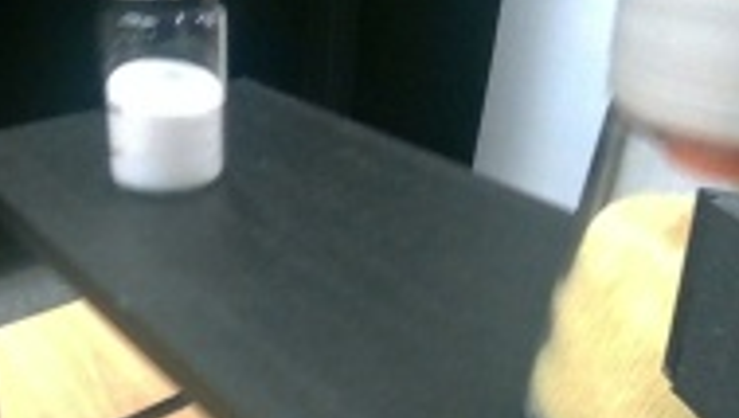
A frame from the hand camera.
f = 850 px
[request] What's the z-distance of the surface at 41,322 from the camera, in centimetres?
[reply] Roughly 70.4 cm.
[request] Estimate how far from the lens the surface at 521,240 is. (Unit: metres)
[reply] 0.352 m or so.
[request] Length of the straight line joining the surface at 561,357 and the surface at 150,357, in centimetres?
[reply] Estimated: 12.9 cm.
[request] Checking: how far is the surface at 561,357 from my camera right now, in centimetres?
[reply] It's 22.5 cm away.
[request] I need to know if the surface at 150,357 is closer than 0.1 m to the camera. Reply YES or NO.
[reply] NO
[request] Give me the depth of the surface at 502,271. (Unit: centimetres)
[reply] It's roughly 32.9 cm from the lens.
